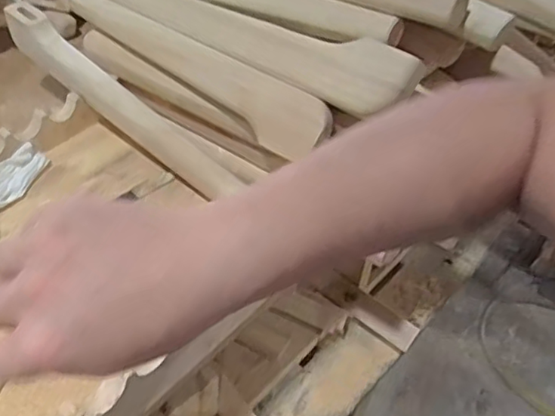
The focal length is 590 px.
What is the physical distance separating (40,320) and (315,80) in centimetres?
40.3

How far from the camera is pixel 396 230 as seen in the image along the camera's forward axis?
0.305 m

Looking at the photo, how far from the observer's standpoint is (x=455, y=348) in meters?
1.653

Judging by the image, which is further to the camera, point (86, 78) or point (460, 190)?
point (86, 78)

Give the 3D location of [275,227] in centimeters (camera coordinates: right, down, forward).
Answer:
(-0.1, 0.9, 27.8)

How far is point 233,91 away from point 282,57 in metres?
0.065

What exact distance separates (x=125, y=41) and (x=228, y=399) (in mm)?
443

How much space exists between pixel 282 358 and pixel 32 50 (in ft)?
1.621

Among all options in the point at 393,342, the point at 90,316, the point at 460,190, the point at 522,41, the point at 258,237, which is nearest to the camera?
the point at 90,316

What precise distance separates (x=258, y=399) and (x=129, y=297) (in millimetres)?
478

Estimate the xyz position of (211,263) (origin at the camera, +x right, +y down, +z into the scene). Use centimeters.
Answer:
(-3.0, 2.4, 26.3)

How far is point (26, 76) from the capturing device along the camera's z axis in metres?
0.835

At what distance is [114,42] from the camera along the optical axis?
0.717m

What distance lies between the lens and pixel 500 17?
22.24 inches

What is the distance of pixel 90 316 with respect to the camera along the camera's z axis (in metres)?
0.240

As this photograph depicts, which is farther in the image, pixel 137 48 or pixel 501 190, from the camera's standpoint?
pixel 137 48

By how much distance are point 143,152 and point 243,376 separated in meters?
0.287

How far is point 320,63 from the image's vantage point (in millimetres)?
574

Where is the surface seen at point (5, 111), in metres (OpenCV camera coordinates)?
(-0.380, -0.135, 0.777)

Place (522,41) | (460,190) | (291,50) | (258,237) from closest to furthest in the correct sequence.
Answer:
(258,237) → (460,190) → (291,50) → (522,41)

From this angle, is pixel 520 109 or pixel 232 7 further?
pixel 232 7

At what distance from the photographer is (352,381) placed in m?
0.735

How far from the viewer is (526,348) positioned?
1681 mm
